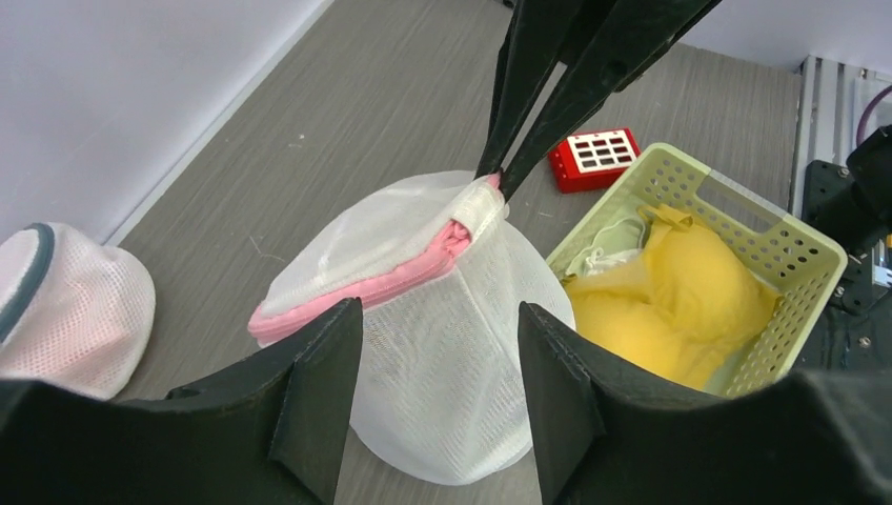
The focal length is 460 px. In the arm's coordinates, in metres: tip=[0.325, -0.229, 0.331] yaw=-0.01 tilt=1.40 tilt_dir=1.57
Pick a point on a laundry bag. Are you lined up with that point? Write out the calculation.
Laundry bag: pixel (422, 251)
Going straight down, the gripper lands at: (443, 354)
Gap right in the image ~ -0.006 m
Gap up in the image ~ 0.026 m
Image right, in the arm's axes = (cos(yaw), sin(yaw)) = (cos(-0.01), sin(-0.01)) = (1.000, -0.010)
Image up, in the arm's axes = (-sin(yaw), cos(yaw)) = (0.010, 1.000)
Move = gap right * image right + gap up * image up = -0.006 * (1.000, -0.010) + 0.026 * (0.010, 1.000) = (-0.006, 0.026) m
Target = tip + move = (0.325, -0.229) + (-0.006, 0.026) = (0.319, -0.203) m
Length of the move = sqrt((-0.006)**2 + 0.026**2) = 0.027 m
Lined up (within 0.02 m)? 0.027 >= 0.02, so no
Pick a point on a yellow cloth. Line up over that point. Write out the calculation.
Yellow cloth: pixel (673, 309)
Going straight down, the gripper lands at: (443, 354)
Gap right in the image ~ 0.215 m
Gap up in the image ~ 0.114 m
Image right, in the arm's axes = (cos(yaw), sin(yaw)) = (cos(-0.01), sin(-0.01)) = (1.000, -0.010)
Image up, in the arm's axes = (-sin(yaw), cos(yaw)) = (0.010, 1.000)
Move = gap right * image right + gap up * image up = 0.215 * (1.000, -0.010) + 0.114 * (0.010, 1.000) = (0.216, 0.112) m
Target = tip + move = (0.325, -0.229) + (0.216, 0.112) = (0.541, -0.117) m
Length of the move = sqrt(0.216**2 + 0.112**2) = 0.243 m
Lined up before moving (within 0.02 m)? 0.243 >= 0.02, so no
